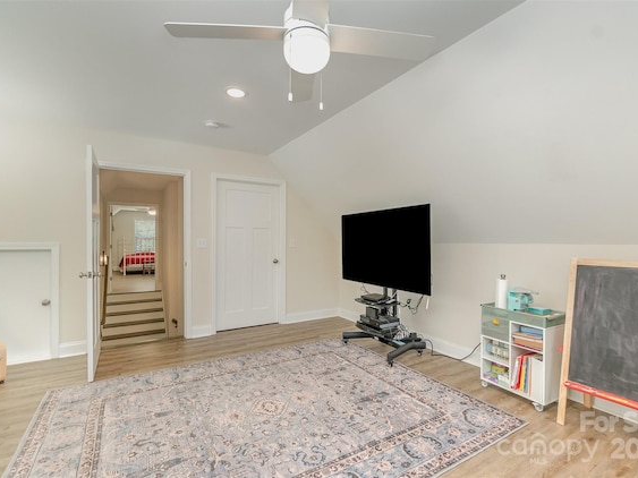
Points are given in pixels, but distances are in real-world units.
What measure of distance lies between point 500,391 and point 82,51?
3.66m

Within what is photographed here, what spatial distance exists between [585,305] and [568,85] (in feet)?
4.50

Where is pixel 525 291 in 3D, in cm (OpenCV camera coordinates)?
(155, 39, 243)

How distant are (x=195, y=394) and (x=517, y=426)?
2.21 metres

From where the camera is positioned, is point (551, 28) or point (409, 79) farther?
point (409, 79)

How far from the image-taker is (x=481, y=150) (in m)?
2.33

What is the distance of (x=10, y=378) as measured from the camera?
2.92 m

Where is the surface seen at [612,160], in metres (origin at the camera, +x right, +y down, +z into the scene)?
(1.67, -0.45, 1.82)

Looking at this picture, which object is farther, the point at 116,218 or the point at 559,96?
the point at 116,218

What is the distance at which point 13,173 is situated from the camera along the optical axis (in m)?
3.27

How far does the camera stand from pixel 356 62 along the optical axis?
2119mm

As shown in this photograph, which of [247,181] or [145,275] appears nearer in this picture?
[247,181]

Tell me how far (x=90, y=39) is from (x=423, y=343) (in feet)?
11.3

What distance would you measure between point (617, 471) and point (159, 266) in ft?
22.5

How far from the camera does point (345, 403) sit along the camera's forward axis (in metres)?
2.33

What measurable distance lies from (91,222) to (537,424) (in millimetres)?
3598

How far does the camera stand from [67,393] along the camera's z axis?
260 centimetres

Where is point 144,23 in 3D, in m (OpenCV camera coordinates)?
(-0.91, -1.14, 1.80)

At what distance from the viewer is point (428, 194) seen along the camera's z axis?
3.08m

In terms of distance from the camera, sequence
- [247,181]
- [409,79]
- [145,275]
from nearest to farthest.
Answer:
1. [409,79]
2. [247,181]
3. [145,275]

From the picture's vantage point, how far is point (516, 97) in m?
1.92

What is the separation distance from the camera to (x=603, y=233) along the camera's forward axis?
2.22m

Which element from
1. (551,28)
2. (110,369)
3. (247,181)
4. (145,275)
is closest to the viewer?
(551,28)
